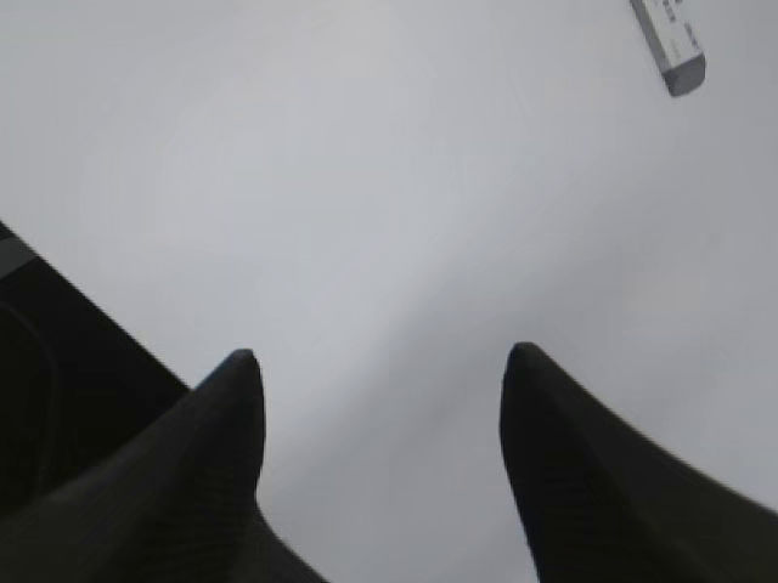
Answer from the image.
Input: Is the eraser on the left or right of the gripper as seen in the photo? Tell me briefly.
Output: Confirmed: right.
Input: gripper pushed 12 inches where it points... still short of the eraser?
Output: No.
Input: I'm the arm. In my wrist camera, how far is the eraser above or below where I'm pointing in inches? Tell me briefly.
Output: Roughly 2.3 inches up.
